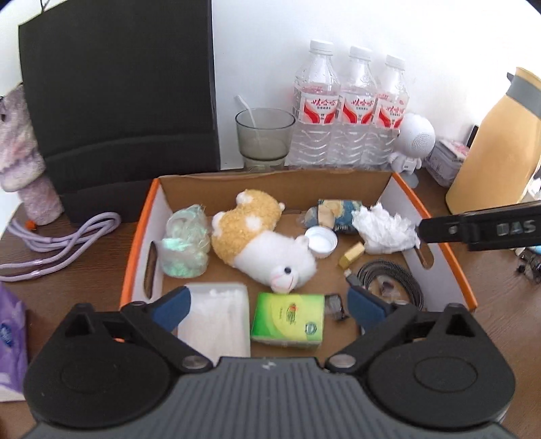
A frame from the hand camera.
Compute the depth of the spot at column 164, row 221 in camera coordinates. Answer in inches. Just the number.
11.5
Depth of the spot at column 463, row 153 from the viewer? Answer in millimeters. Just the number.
396
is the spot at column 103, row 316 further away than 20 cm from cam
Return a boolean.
False
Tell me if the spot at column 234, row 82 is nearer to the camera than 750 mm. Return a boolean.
True
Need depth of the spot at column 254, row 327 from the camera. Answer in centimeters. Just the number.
22.0
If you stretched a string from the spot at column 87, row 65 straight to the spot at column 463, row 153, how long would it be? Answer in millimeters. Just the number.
636
